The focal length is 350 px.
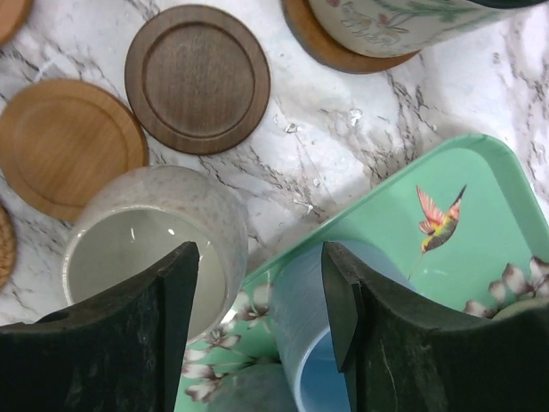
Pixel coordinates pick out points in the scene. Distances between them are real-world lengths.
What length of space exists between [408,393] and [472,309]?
0.269 meters

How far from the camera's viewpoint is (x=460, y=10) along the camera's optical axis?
0.122 m

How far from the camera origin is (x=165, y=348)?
0.102 m

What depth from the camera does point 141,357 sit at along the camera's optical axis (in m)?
0.083

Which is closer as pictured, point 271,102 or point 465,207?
point 271,102

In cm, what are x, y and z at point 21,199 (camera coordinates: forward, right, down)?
(23.0, -16.7, -0.4)

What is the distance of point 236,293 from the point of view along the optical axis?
7.07 inches

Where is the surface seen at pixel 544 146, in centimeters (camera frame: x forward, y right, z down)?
(26.3, 20.6, -4.5)

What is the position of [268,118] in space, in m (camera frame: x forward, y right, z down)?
(0.235, -0.004, -0.058)

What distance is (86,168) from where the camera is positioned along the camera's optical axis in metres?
0.224

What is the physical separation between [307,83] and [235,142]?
62 mm

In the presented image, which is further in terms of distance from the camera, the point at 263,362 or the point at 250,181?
the point at 263,362

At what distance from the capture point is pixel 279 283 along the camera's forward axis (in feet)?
0.814

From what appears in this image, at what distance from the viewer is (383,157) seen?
9.87 inches

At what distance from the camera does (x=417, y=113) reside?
245mm

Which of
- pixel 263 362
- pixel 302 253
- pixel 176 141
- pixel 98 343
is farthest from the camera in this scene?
pixel 263 362

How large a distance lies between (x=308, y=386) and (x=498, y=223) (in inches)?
7.52

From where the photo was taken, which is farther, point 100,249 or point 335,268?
point 100,249

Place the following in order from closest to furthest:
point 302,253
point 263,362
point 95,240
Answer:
1. point 95,240
2. point 302,253
3. point 263,362

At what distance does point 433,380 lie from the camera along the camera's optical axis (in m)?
0.056

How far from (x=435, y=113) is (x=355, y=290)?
0.201 metres

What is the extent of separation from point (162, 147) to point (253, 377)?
169 mm

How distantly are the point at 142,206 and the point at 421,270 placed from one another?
0.216 m
